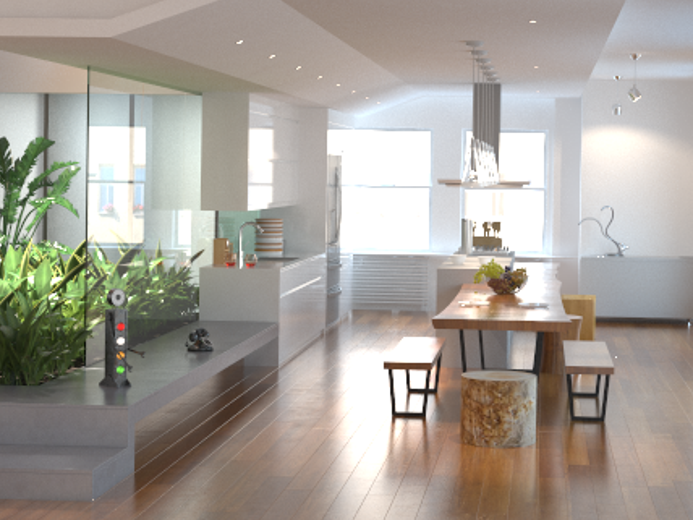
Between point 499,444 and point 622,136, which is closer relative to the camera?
point 499,444

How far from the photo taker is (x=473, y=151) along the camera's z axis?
9700 mm

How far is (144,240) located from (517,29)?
10.7ft

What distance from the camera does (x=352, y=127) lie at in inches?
638

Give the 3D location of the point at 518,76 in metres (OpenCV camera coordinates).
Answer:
(1.58, -1.68, 13.07)

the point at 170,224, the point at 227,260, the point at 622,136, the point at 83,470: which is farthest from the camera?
the point at 622,136

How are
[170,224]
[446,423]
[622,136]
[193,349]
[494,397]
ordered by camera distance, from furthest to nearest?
[622,136]
[170,224]
[193,349]
[446,423]
[494,397]

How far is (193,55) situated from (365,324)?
23.7ft

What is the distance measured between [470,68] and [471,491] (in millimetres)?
5592

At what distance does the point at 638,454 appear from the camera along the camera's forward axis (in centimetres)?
836

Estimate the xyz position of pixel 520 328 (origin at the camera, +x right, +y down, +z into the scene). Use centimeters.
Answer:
(110, 43, 906)

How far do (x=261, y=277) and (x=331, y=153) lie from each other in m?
2.95

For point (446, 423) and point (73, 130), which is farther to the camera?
point (73, 130)

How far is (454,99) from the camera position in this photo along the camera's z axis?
55.1ft

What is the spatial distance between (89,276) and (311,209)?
5.40 m

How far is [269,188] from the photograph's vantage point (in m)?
12.9

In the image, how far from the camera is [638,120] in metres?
16.0

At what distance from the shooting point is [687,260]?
1559 cm

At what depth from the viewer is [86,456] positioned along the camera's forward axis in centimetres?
753

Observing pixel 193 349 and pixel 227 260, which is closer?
pixel 193 349

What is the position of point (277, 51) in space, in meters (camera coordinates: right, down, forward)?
(-0.45, -1.36, 9.37)

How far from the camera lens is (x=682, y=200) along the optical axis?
1596 centimetres

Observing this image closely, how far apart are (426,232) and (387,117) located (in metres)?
1.44
